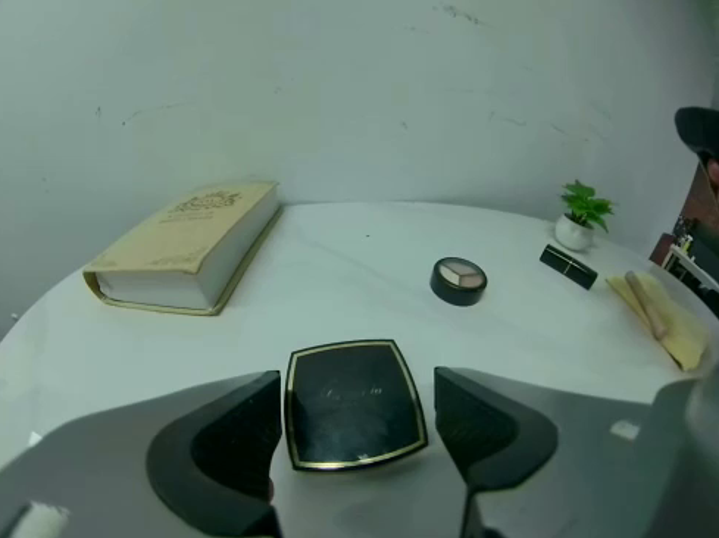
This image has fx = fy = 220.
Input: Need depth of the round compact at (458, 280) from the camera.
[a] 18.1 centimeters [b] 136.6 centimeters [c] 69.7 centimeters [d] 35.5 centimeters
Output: a
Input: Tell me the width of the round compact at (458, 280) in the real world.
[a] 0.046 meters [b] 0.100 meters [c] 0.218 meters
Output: a
